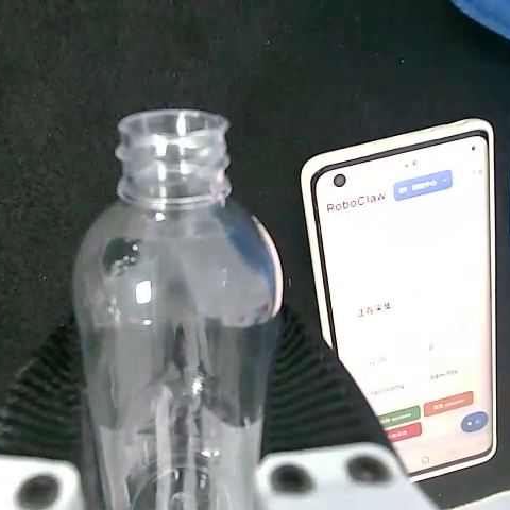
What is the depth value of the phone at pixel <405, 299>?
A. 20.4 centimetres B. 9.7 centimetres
A. 20.4 centimetres
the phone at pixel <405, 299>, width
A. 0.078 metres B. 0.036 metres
A. 0.078 metres
